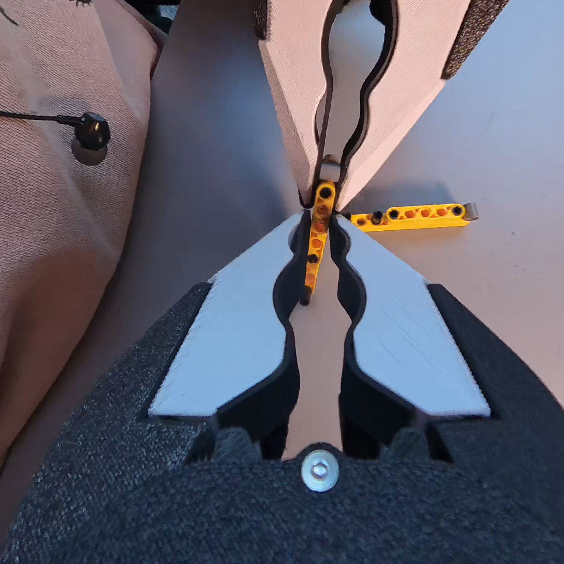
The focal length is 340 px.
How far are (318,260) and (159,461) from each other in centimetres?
10.5

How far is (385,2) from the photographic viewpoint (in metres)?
0.10

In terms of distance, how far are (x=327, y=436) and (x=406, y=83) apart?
156mm

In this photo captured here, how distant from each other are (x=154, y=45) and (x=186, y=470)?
0.26 m

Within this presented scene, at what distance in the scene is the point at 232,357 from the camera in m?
0.08

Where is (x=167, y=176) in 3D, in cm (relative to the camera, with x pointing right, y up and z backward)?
(-6.4, 6.3, -20.5)

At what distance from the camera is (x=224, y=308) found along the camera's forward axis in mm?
90

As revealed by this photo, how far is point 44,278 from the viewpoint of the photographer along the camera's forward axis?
0.15m

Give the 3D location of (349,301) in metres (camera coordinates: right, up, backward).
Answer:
(0.023, -0.005, -0.109)

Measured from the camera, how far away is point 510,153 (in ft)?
0.57

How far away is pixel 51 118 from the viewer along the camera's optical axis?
0.14m

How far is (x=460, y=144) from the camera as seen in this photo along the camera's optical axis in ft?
0.59

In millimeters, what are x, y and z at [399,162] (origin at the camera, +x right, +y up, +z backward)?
(70, 70, -184)

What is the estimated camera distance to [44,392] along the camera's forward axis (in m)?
0.18

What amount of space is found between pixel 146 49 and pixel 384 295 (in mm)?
225

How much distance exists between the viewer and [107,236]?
6.83 inches

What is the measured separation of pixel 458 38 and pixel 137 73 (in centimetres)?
17.8
